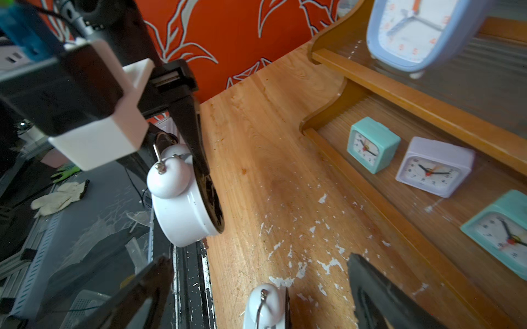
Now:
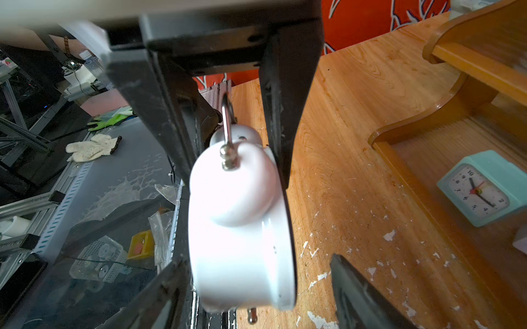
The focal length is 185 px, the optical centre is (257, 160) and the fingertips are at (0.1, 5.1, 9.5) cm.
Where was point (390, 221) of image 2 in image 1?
[322, 188]
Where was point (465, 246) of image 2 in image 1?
[367, 189]
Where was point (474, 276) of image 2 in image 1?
[377, 210]
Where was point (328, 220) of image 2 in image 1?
[277, 201]
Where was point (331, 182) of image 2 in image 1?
[277, 170]
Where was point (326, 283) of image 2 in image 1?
[280, 250]
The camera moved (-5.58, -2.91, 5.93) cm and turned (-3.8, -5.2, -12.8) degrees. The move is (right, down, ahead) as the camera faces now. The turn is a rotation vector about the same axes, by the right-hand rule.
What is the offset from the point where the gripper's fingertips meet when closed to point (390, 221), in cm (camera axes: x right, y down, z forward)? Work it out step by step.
Match in image 1: (322, 188)
Lens distortion: small
Corrected for the turn = (322, 188) rotated by (3.8, 5.2, 12.8) degrees = (334, 192)
Parallax in x = 334 - 390 = -56 px
Pixels from centre = 334 - 257 = 77 px
Depth = (focal length * move right - pixels from centre * move ahead) / parallax = (185 * (-5.58) - 77 * 5.93) / (-56) = (-1032.3 - 456.61) / (-56) = -1488.91 / (-56) = 26.6 cm
Right of the camera: about 19.2 cm
Down from the camera: about 8.3 cm
From the fingertips = (right, down, depth) - fingertips = (19.2, 8.3, 26.6) - (0.1, 5.1, 9.5) = (19.1, 3.2, 17.1) cm
Between the fingers? no
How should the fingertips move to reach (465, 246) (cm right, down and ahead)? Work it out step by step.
Match in image 1: (367, 189)
Lens distortion: small
Corrected for the turn = (367, 189) rotated by (3.8, 5.2, 12.8) degrees = (381, 205)
Parallax in x = 381 - 465 = -84 px
Pixels from centre = 381 - 257 = 124 px
Depth = (focal length * move right - pixels from centre * move ahead) / parallax = (185 * (-5.58) - 124 * 5.93) / (-84) = (-1032.3 - 735.32) / (-84) = -1767.62 / (-84) = 21.0 cm
Right of the camera: about 23.6 cm
Down from the camera: about 9.1 cm
From the fingertips = (right, down, depth) - fingertips = (23.6, 9.1, 21.0) - (0.1, 5.1, 9.5) = (23.5, 4.0, 11.5) cm
Between the fingers? no
